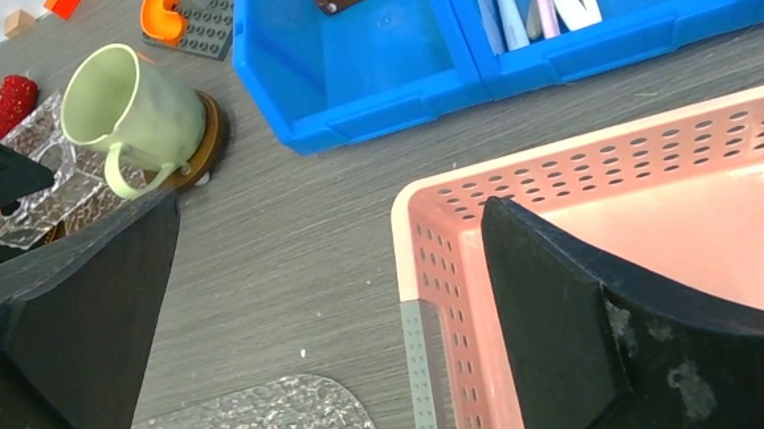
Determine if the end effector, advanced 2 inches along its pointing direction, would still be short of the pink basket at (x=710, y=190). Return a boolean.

True

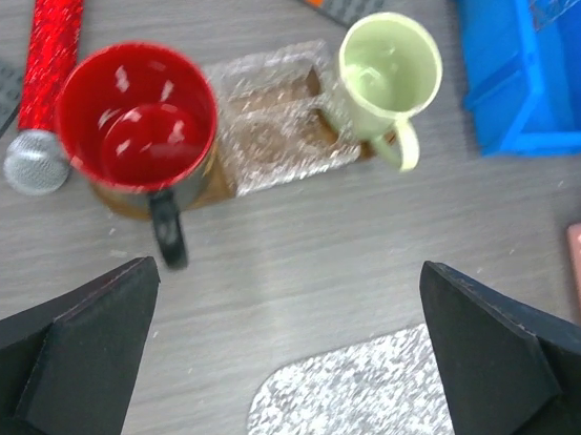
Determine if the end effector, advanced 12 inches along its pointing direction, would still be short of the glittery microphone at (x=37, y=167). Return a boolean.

False

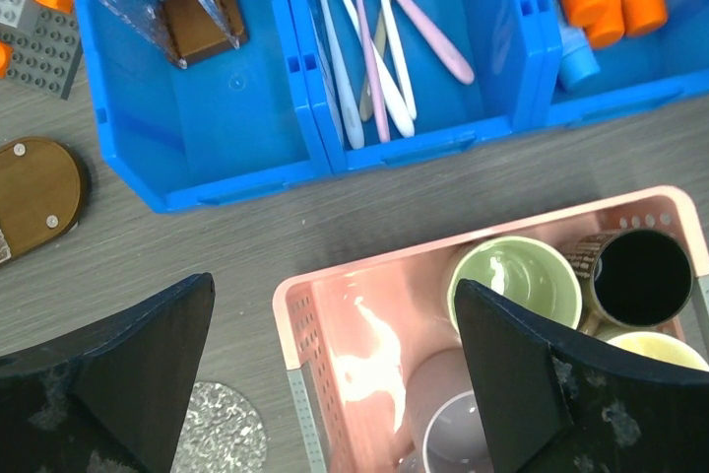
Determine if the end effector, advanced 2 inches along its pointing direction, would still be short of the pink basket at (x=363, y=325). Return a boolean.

True

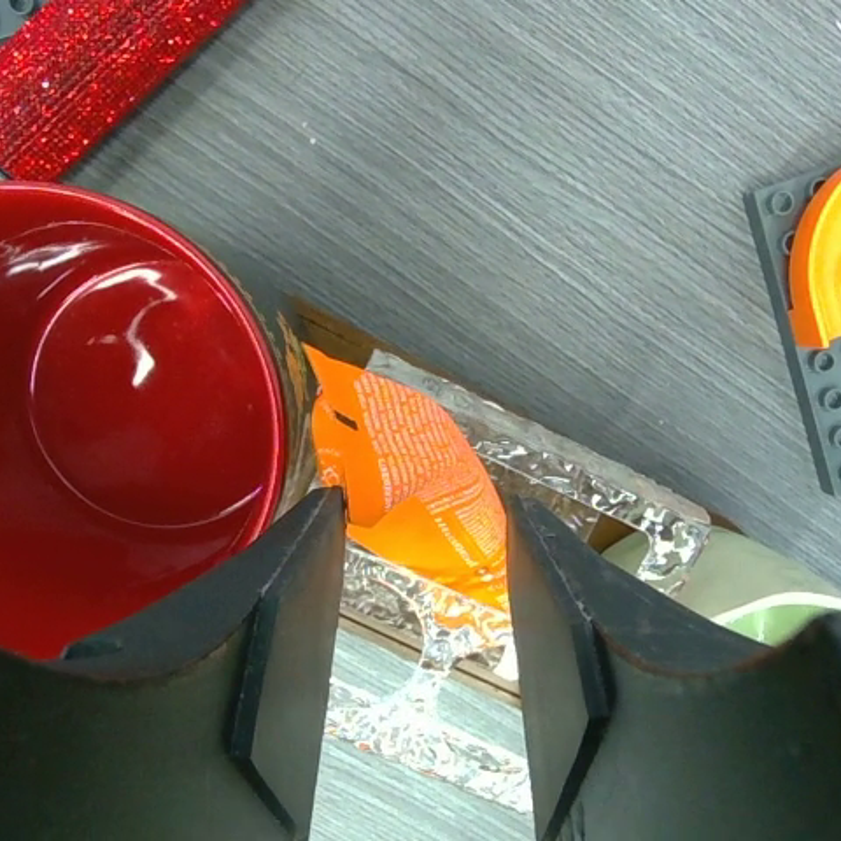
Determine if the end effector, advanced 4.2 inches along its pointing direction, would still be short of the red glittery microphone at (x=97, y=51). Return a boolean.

True

